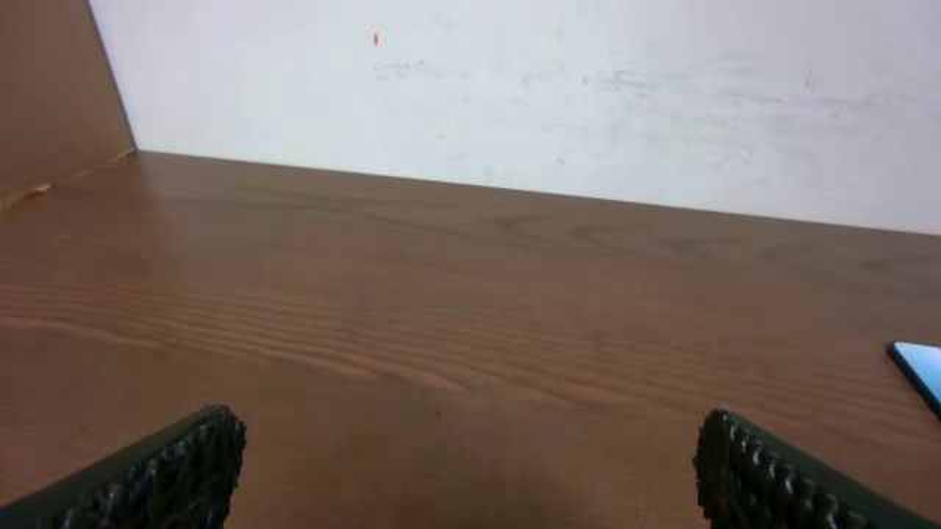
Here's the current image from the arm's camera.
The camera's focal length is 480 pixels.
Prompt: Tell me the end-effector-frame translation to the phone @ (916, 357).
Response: 0.343 m to the right, 0.154 m down, 0.227 m forward.

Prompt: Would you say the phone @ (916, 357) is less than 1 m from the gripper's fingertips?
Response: Yep.

